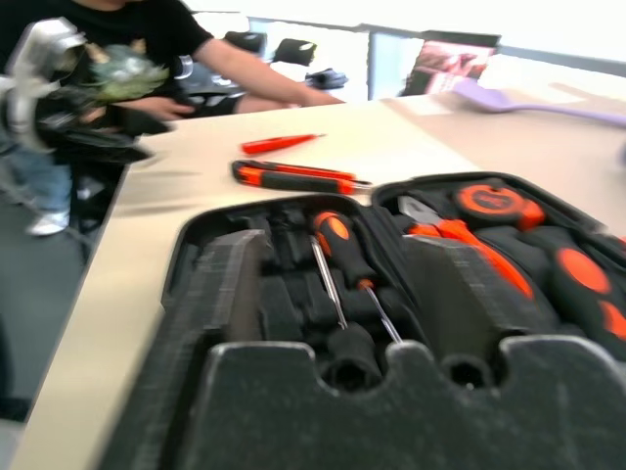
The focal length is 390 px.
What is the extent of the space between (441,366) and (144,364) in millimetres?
51

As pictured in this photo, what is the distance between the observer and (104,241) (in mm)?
328

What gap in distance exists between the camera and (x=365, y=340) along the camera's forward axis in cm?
19.7

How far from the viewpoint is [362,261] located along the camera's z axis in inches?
9.94

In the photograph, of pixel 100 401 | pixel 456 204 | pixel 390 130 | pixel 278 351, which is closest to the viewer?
pixel 278 351

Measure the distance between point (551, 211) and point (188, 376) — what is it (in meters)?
0.31

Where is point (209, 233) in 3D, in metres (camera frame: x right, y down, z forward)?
(-0.080, 0.003, 0.303)

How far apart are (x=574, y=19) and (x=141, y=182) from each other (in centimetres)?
93.0

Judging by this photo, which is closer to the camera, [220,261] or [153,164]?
[220,261]

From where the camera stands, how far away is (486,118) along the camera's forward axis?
0.57 metres

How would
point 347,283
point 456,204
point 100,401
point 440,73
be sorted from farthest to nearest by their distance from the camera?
point 440,73, point 456,204, point 347,283, point 100,401

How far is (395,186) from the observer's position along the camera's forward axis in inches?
13.20

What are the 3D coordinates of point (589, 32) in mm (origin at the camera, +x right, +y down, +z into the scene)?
(571, -403, 798)

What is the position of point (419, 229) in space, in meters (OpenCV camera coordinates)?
(0.076, 0.000, 0.277)

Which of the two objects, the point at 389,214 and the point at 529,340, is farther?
the point at 389,214

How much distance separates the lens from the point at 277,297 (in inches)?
8.92

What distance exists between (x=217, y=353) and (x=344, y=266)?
19.3 centimetres

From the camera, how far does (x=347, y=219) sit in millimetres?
306

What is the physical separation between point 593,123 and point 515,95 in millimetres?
159

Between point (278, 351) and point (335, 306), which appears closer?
point (278, 351)

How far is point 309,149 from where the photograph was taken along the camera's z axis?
19.53 inches

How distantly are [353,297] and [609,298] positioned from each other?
0.14 meters

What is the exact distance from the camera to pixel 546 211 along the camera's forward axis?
29.4cm
